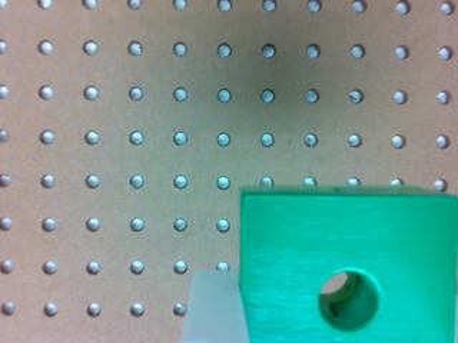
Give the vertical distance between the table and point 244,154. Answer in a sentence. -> Point 244,154 is 0.0 cm above the table.
